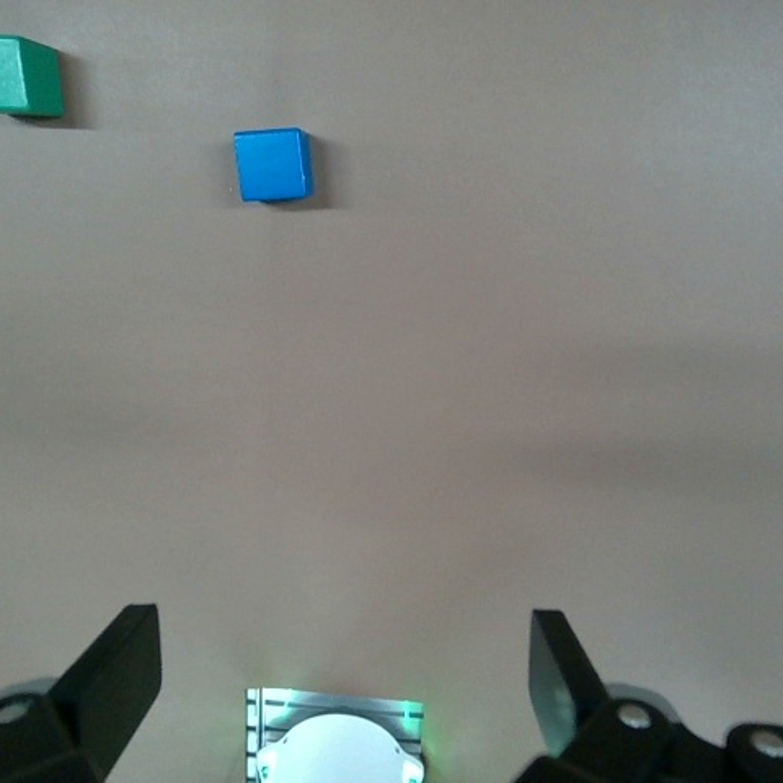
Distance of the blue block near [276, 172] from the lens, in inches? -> 18.6 inches
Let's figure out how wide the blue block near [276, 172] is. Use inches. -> 2.1 inches
